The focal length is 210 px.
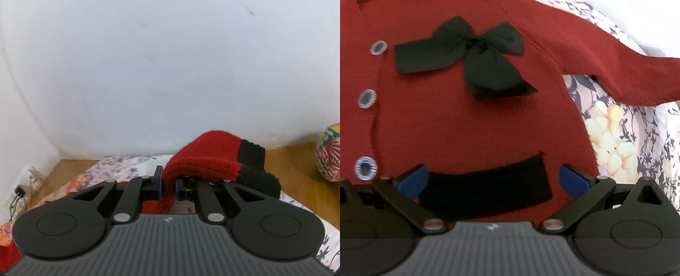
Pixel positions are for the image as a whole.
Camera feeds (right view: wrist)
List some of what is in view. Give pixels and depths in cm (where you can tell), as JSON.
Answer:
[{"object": "black pocket band", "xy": [490, 188]}, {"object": "small red knit cardigan", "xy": [441, 112], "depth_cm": 17.8}, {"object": "floral sheet", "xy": [622, 145], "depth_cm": 23.2}, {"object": "black bow", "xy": [480, 57], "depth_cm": 21.1}]

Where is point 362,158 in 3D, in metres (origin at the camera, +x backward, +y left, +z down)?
(-0.140, 0.125, 0.021)

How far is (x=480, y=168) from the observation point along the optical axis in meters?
0.170

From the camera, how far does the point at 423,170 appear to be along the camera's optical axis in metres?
0.123

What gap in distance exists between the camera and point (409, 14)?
21.4 centimetres

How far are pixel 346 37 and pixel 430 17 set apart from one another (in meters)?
0.118

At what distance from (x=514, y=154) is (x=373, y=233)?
0.464 ft

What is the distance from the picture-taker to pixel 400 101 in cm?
17.0

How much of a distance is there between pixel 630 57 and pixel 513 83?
0.801 feet

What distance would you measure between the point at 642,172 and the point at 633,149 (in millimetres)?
34

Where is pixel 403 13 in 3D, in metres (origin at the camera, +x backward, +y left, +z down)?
(-0.212, 0.144, -0.168)

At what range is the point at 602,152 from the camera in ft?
0.717

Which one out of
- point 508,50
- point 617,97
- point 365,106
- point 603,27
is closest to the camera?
point 365,106

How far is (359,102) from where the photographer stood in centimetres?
15.6

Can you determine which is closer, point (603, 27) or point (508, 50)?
point (508, 50)

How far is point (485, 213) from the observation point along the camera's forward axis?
0.159 metres

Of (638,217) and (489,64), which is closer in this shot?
(638,217)

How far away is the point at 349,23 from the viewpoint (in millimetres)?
180
